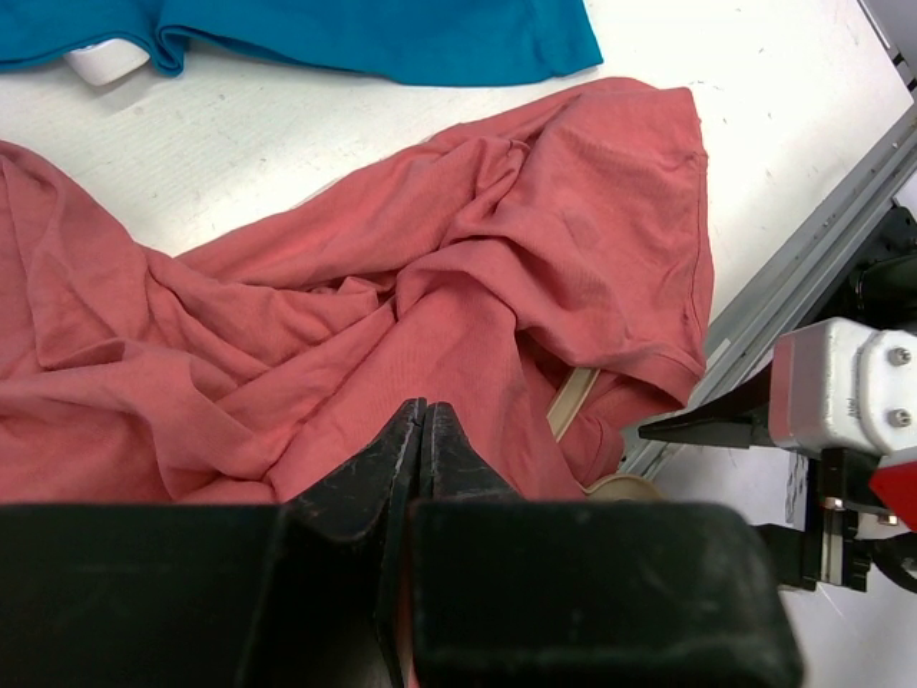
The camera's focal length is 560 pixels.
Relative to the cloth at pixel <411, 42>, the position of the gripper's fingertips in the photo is lower.
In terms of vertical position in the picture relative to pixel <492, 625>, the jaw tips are further up.
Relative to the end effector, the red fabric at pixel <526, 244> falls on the right.
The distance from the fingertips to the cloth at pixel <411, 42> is 27.5cm.
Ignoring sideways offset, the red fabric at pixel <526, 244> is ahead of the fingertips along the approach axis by 14.7cm.
